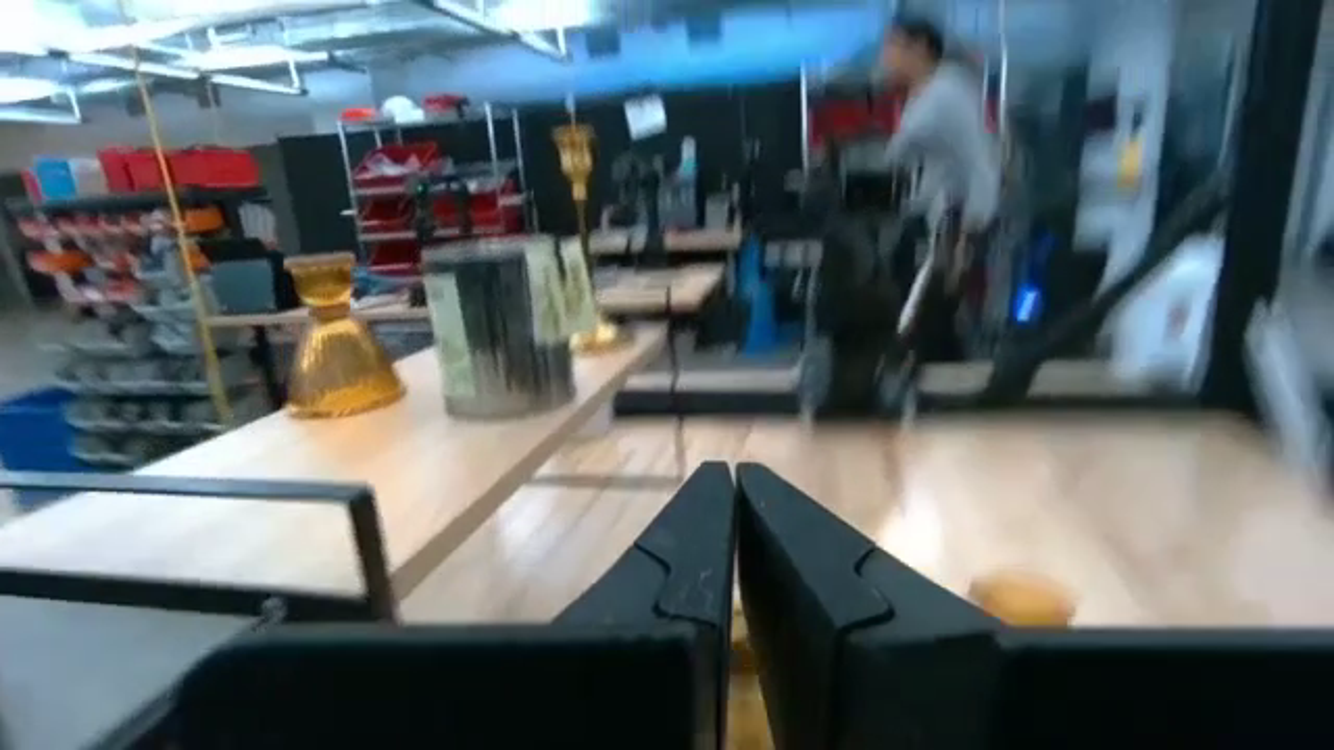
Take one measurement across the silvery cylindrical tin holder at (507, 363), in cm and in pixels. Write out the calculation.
Real size: about 6.1 cm
Opposite edges: (435, 337), (544, 320)
Apparent size = sqrt((544 - 435)^2 + (337 - 320)^2) = 110 px
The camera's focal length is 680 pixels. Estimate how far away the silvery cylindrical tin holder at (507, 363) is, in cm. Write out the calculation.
Distance = focal length * real size / apparent size = 680 * 6.1 / 110 = 37.7 cm
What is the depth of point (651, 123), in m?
4.658
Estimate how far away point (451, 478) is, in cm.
28.8
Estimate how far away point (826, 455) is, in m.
0.655
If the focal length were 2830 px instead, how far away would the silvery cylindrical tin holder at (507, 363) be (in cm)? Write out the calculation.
Distance = focal length * real size / apparent size = 2830 * 6.1 / 110 = 156.9 cm
